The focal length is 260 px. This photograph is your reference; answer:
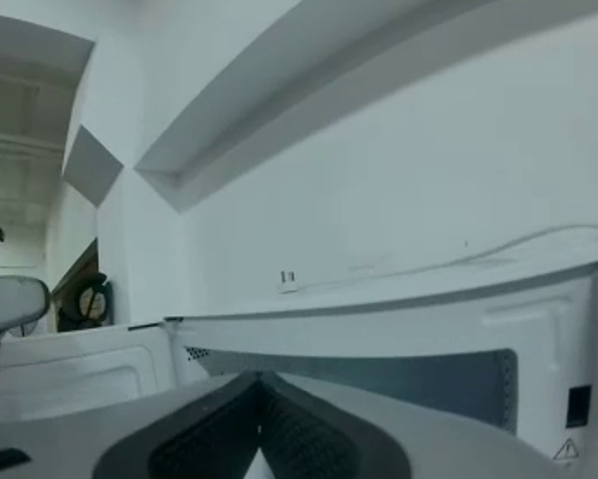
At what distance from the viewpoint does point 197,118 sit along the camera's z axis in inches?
23.39

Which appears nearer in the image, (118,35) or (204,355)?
(204,355)

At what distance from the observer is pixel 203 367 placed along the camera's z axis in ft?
0.86

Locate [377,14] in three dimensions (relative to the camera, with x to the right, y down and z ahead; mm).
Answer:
(161, -417, 401)

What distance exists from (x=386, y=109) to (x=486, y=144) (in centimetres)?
18.0

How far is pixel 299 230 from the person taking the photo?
0.55 meters

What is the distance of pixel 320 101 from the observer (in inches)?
20.49

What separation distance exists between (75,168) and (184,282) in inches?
25.07

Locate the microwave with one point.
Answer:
(534, 346)

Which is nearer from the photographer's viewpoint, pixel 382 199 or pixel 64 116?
pixel 382 199

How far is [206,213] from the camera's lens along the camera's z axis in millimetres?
739

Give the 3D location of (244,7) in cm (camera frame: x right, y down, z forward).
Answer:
(-9.5, -48.3, 43.1)

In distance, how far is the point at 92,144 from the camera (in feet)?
2.17

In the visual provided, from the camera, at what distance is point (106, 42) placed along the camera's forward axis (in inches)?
28.24

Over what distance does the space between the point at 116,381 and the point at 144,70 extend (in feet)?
3.35

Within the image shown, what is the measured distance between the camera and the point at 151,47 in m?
0.73

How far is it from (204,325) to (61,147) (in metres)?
3.33

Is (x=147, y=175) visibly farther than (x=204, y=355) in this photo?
Yes
